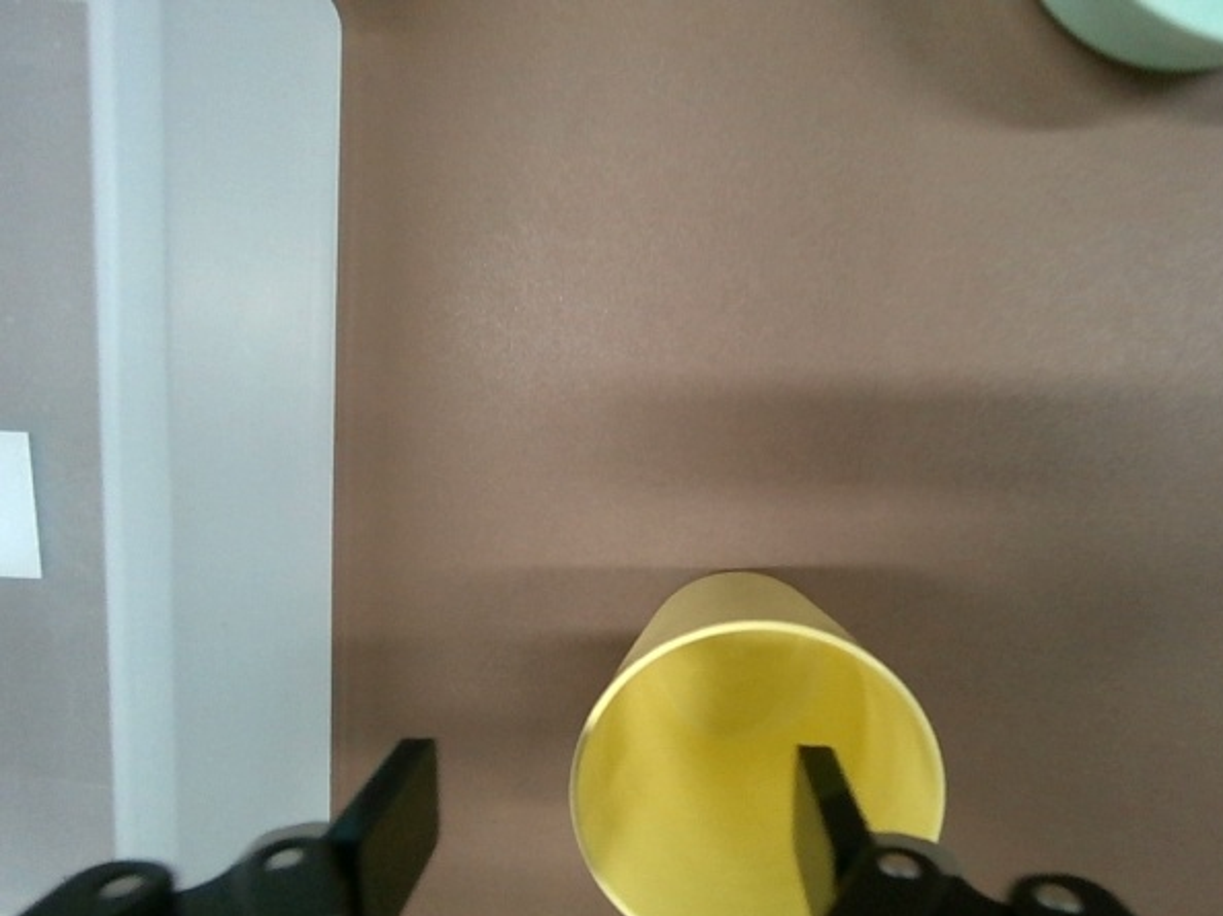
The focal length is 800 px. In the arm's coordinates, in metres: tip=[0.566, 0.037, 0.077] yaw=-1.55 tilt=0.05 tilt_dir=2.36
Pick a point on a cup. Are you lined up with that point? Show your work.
Cup: pixel (711, 764)
Spot straight below the gripper: (633, 710)
Gap right in the image: about 0.021 m
Gap up in the image: about -0.022 m
Image right, in the arm's axes = (cos(yaw), sin(yaw)) = (cos(-1.55), sin(-1.55)) = (0.021, -1.000)
Image up, in the arm's axes = (-sin(yaw), cos(yaw)) = (1.000, 0.021)
Move = gap right * image right + gap up * image up = 0.021 * (0.021, -1.000) + (-0.022) * (1.000, 0.021) = (-0.022, -0.021) m
Target = tip + move = (0.566, 0.037) + (-0.022, -0.021) = (0.544, 0.016) m
Distance to move = sqrt((-0.022)^2 + (-0.021)^2) = 0.030 m
Lined up (within 0.02 m)? 0.030 >= 0.02, so no
